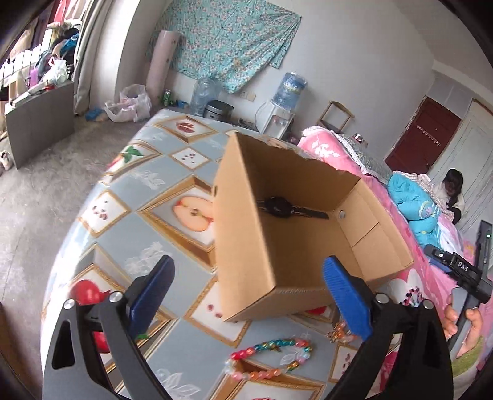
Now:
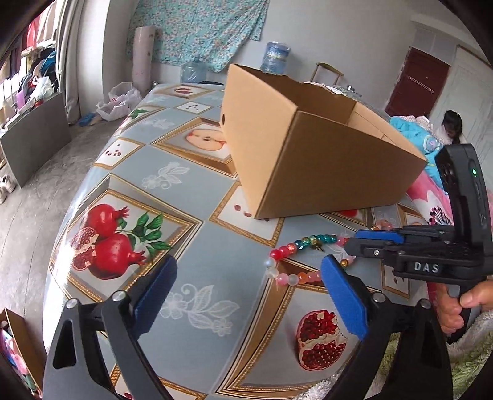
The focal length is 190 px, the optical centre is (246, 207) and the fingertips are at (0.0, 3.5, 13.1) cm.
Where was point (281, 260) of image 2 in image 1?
[240, 359]
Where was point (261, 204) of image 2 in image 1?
[234, 315]
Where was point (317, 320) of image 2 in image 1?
out of view
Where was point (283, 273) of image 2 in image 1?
[238, 371]
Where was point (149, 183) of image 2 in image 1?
[131, 266]
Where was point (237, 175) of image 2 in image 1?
[216, 269]
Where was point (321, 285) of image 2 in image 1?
[270, 380]
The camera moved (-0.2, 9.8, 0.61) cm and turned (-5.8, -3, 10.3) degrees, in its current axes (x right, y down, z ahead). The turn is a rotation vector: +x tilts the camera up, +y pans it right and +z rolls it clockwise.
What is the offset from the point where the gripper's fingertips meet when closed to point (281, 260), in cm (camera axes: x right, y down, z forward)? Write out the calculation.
In image 1: (240, 359)
Lens distortion: too large to triangulate
Depth: about 16.6 cm
Right of the camera: about 3.2 cm
Down from the camera: about 4.9 cm
From the fingertips = (right, down, depth) - fingertips = (3.2, 4.9, 16.6) - (0.0, 3.5, 13.1) = (3.2, 1.4, 3.5) cm
Between the fingers? no
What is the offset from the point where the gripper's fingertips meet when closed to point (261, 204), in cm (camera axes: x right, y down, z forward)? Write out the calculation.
In image 1: (234, 315)
Lens distortion: too large to triangulate
Depth: about 17.3 cm
Right of the camera = (x - centre x) * depth / focal length = (261 - 246) * 17.3 / 190 = 1.4 cm
Down from the camera = (y - centre y) * depth / focal length = (204 - 207) * 17.3 / 190 = -0.3 cm
From the fingertips = (right, down, depth) - fingertips = (1.4, -0.3, 17.3) - (0.0, 3.5, 13.1) = (1.4, -3.8, 4.2) cm
Between the fingers? no
